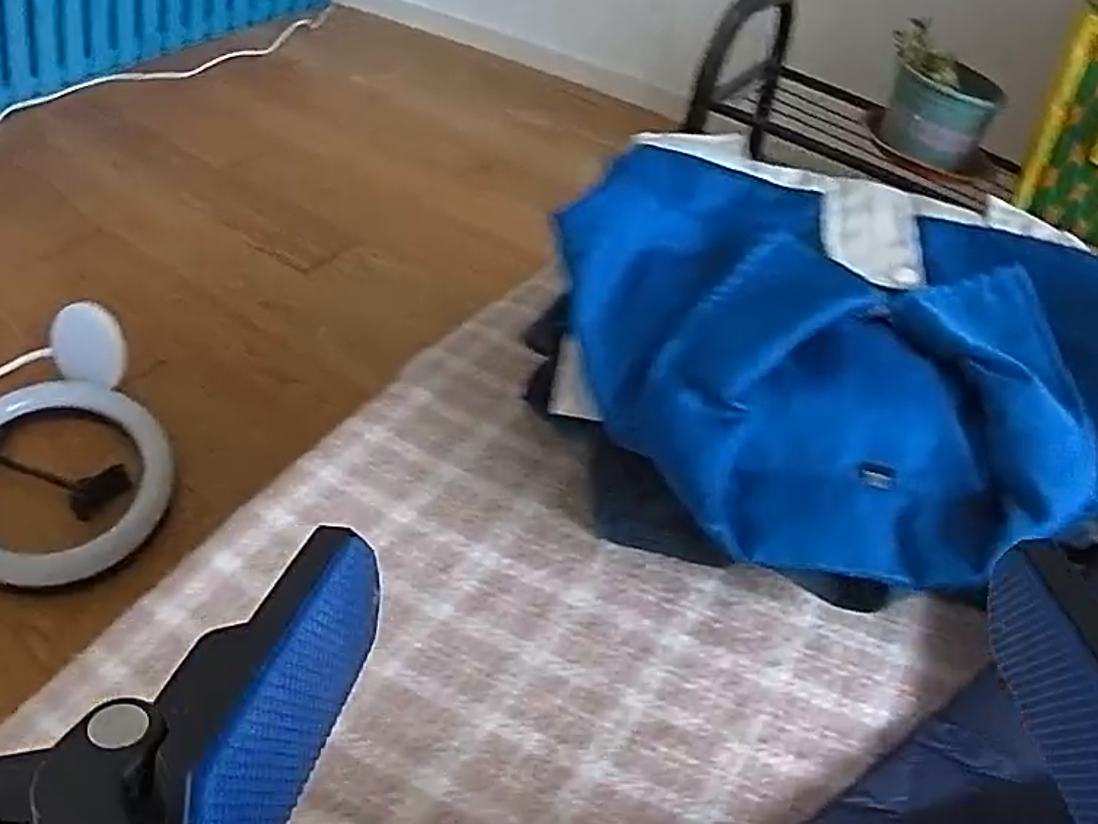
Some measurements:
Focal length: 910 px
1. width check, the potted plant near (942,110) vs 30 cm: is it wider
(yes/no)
No.
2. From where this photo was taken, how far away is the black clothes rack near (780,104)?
Approx. 133.5 cm.
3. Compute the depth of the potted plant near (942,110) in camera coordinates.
Approx. 106.2 cm.
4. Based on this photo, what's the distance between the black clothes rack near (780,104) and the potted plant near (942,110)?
Approx. 32.9 cm.
